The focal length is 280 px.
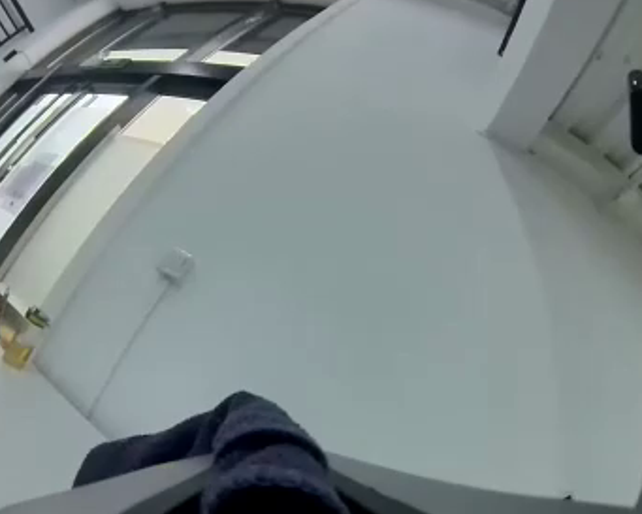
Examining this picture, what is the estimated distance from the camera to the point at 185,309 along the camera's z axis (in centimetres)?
73.3

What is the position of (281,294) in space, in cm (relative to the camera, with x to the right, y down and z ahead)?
(-10.9, 10.4, 78.1)

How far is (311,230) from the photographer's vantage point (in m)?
0.89

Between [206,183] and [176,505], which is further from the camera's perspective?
[206,183]

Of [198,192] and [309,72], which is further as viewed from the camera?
[309,72]

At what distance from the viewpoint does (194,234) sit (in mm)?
856

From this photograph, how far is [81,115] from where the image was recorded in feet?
5.62

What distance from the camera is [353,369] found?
696mm

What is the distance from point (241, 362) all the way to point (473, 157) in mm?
1192

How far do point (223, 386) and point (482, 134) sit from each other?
1472 mm

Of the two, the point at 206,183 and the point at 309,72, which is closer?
the point at 206,183

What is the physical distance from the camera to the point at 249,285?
78.7cm

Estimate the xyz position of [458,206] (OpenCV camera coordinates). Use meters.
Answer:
(0.489, -0.190, 1.004)

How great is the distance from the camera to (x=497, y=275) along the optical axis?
88.3cm

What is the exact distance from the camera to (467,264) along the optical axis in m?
0.89

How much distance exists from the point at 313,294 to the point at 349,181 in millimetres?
444

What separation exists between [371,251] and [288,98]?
2.756 feet
